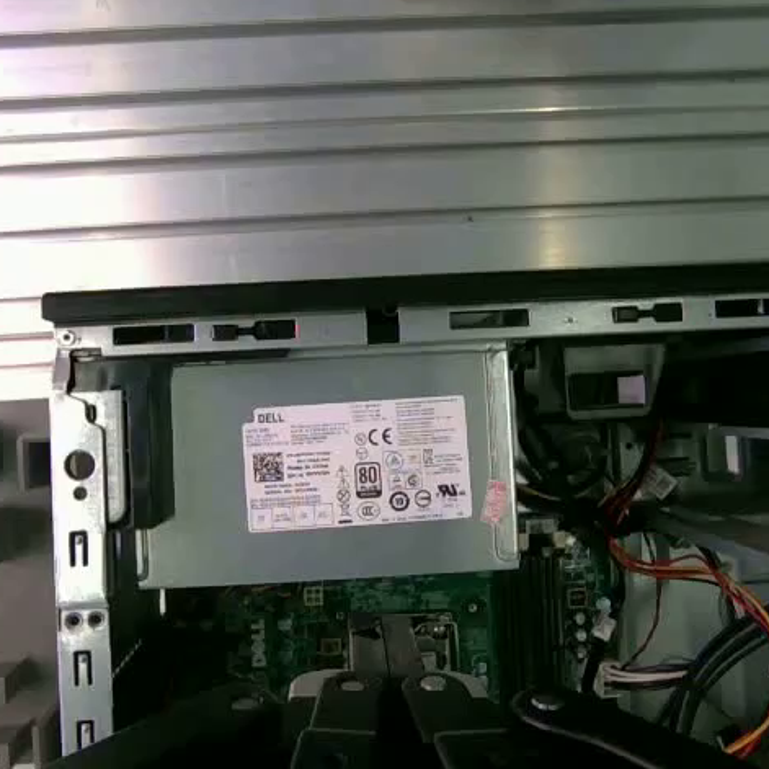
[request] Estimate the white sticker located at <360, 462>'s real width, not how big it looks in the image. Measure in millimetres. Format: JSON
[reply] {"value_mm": 42}
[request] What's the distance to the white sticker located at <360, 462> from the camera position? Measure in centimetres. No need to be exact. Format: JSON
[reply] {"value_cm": 22}
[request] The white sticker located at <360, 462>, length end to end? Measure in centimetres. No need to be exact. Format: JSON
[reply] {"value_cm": 8}
